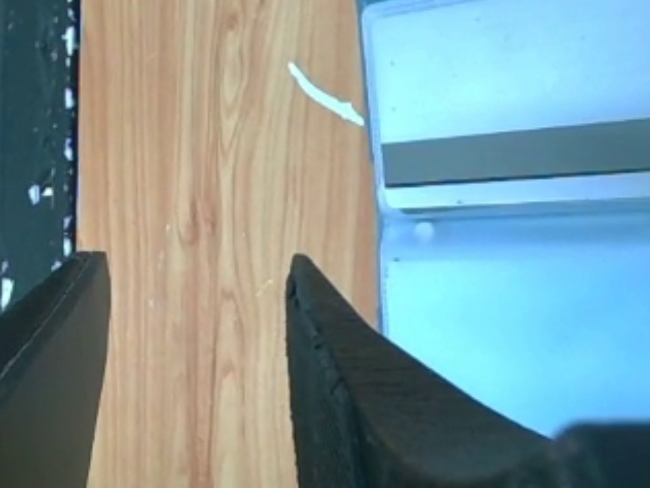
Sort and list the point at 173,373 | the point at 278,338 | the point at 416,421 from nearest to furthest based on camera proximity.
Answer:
the point at 416,421 < the point at 278,338 < the point at 173,373

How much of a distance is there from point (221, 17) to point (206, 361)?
0.118 metres

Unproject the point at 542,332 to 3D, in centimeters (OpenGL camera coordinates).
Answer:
(5.5, -2.2, -23.7)

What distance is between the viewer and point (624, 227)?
0.742 ft

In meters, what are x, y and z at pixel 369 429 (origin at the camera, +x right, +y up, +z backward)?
(0.004, -0.016, -0.080)

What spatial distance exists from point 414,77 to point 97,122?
13.8cm

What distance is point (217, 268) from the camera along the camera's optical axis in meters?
0.303

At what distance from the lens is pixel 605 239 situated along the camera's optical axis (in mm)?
229

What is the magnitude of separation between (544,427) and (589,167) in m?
0.067

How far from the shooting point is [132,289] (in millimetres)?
323

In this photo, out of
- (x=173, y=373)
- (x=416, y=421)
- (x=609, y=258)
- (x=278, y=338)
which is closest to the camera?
(x=416, y=421)

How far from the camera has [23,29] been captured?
0.349m

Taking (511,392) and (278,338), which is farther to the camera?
(278,338)

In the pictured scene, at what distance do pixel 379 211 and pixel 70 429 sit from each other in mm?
160

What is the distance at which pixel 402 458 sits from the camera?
0.227ft

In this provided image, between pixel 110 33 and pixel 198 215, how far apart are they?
80 mm

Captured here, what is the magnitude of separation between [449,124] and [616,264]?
0.055 m

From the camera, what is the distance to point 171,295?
0.314m

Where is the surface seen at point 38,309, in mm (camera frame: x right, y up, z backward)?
(-37, -9, -113)

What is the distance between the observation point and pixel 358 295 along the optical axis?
0.276m

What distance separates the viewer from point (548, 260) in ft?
0.773

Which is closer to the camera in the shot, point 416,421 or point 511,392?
point 416,421
